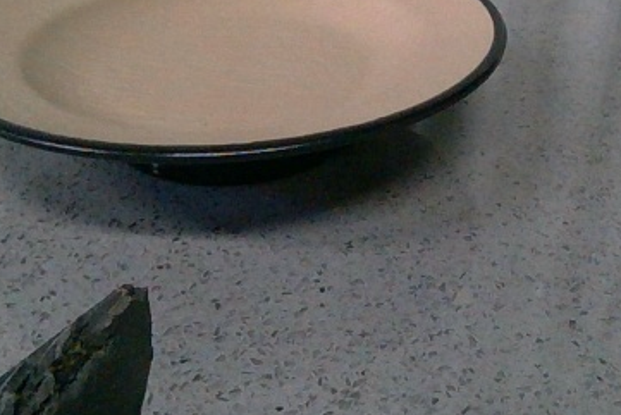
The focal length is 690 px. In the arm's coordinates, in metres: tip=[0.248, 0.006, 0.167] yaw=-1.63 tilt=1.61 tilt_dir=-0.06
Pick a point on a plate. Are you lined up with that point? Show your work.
Plate: pixel (212, 42)
Going straight down, the gripper lands: below the image
Gap right in the image ~ -0.080 m
Gap up in the image ~ 0.234 m
Image right, in the arm's axes = (cos(yaw), sin(yaw)) = (cos(-1.63), sin(-1.63)) = (-0.059, -0.998)
Image up, in the arm's axes = (-sin(yaw), cos(yaw)) = (0.998, -0.059)
Move = gap right * image right + gap up * image up = -0.080 * (-0.059, -0.998) + 0.234 * (0.998, -0.059) = (0.238, 0.066) m
New position = tip + move = (0.248, 0.006) + (0.238, 0.066) = (0.486, 0.072) m
Distance to move = sqrt(0.238**2 + 0.066**2) = 0.247 m
Lined up (within 0.02 m)? 0.247 >= 0.02, so no
